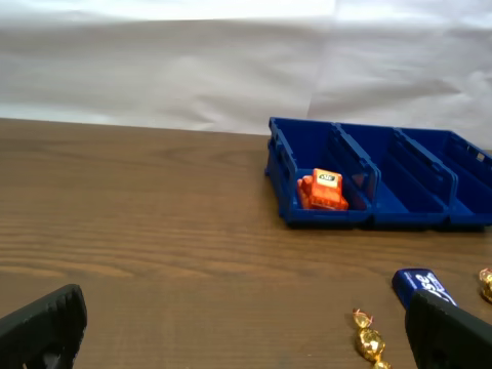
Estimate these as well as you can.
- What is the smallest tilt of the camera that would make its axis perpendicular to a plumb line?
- around 32 degrees
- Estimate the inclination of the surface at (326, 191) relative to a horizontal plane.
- around 20 degrees
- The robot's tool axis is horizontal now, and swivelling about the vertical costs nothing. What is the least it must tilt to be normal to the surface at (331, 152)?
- around 1 degree
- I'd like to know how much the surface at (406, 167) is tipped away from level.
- around 85 degrees
